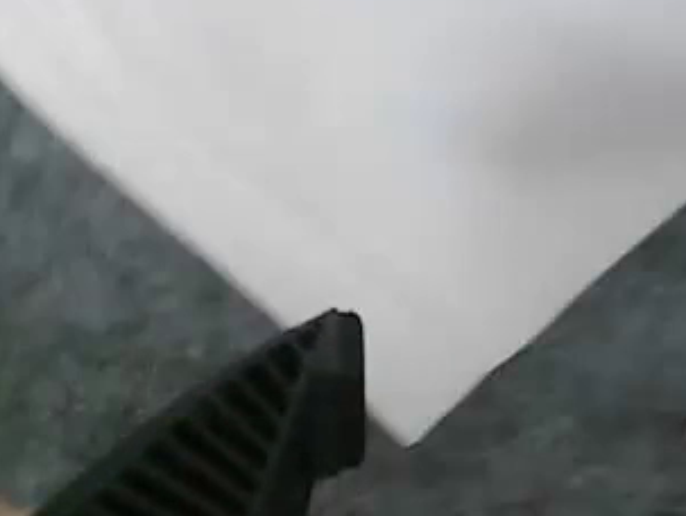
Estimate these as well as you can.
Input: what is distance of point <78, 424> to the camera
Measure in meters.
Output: 0.179 meters
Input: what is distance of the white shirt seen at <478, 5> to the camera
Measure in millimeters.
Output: 142 millimeters
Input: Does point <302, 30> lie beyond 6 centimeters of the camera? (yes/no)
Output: Yes
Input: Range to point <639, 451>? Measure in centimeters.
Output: 17.8 centimeters
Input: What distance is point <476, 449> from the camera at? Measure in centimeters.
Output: 17.9 centimeters
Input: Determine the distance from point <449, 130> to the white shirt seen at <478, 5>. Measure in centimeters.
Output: 1.9 centimeters
